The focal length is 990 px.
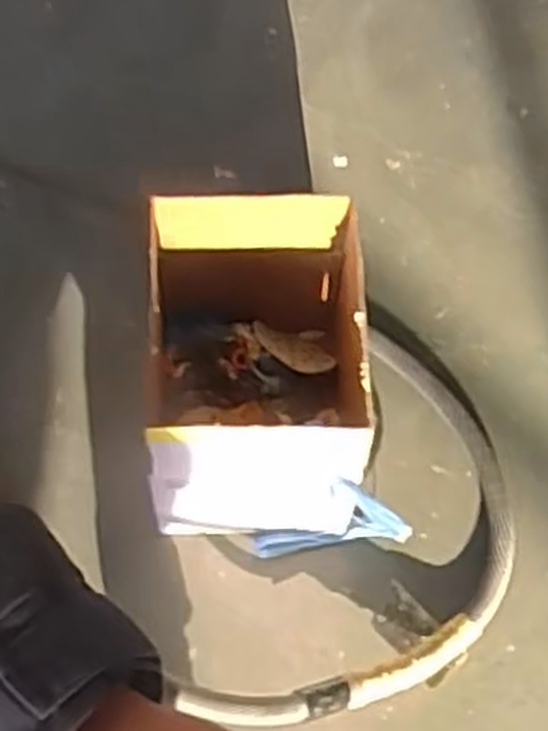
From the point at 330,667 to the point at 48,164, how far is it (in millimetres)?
1008

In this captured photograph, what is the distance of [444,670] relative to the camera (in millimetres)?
1331

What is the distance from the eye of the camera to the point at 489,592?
4.579 feet

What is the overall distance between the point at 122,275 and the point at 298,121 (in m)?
0.41

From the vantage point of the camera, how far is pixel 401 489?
1.47 metres

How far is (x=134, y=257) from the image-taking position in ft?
5.72

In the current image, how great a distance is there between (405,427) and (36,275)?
2.432 feet

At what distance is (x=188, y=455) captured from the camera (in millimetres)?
1202

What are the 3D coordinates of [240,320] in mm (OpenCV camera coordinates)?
(-51, -68, 1505)

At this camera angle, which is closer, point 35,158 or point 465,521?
point 465,521

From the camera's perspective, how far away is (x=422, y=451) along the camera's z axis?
1497 mm

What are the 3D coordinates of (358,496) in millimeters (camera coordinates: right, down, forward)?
(111, 172, 1305)

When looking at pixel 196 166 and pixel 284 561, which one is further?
pixel 196 166

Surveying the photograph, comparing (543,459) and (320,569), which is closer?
(320,569)

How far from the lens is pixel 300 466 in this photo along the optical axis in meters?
1.20

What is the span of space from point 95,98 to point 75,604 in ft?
5.02

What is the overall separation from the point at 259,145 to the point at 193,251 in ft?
1.38

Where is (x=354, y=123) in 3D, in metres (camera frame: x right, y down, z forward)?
(0.145, -0.437, 1.798)

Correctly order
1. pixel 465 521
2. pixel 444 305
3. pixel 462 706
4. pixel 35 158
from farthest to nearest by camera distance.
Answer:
pixel 35 158 → pixel 444 305 → pixel 465 521 → pixel 462 706

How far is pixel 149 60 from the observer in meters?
1.71

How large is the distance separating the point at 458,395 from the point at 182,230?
0.53 meters

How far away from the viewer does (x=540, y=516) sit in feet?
4.90

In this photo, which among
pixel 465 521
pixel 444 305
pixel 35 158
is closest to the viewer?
pixel 465 521
